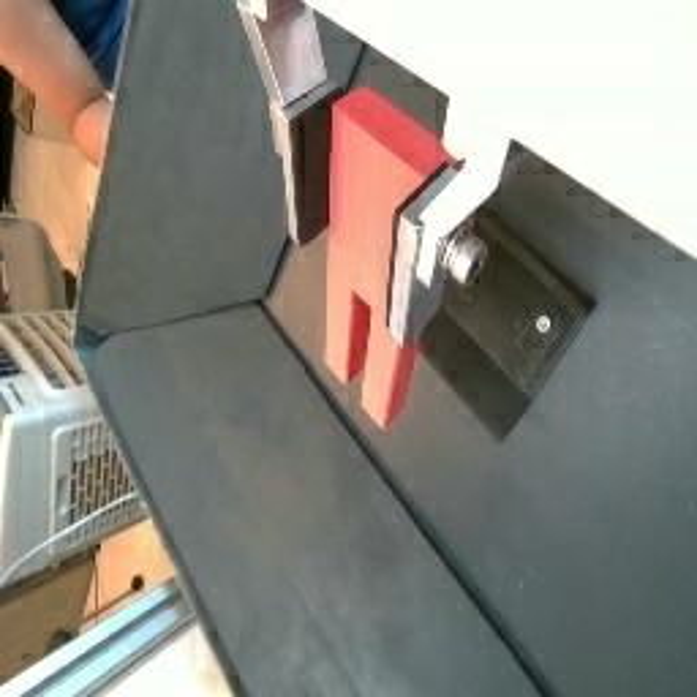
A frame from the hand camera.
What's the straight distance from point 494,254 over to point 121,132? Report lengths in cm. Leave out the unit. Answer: 39.3
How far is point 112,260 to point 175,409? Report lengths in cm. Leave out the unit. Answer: 15.6
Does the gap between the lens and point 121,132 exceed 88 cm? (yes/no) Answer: no
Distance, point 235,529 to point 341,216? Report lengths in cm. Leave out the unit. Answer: 36.6
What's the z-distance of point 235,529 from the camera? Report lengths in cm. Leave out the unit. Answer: 44.4
